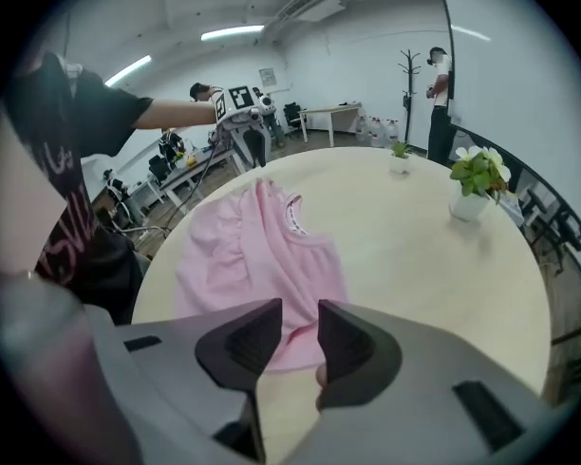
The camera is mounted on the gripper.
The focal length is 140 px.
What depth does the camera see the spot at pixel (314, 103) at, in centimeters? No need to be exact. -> 317 centimeters
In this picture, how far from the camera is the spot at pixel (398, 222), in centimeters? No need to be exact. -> 22 centimeters
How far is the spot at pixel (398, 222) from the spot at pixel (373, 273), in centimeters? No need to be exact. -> 12 centimeters
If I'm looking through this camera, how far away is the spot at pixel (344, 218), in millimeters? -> 264 millimeters
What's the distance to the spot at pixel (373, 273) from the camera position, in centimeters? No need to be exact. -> 18 centimeters
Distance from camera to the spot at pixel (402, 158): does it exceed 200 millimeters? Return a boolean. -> true
